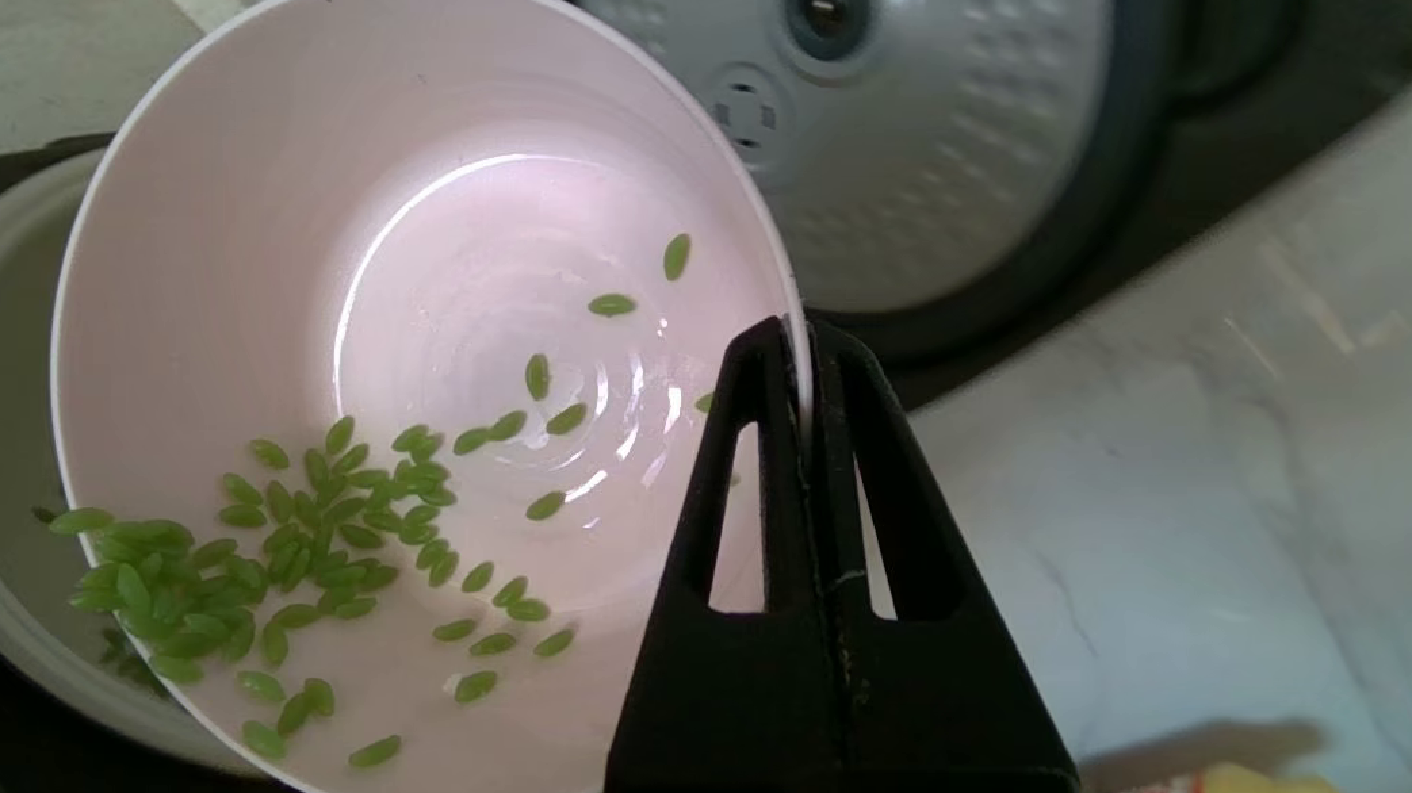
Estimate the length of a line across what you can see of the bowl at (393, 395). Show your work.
True size ≈ 12.6 cm
Endpoints: (211, 728), (599, 21)
Size in the image = √((599 − 211)² + (728 − 21)²) = 806 px
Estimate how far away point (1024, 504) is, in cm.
49.3
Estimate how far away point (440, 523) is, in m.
0.18
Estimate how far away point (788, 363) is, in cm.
11.9
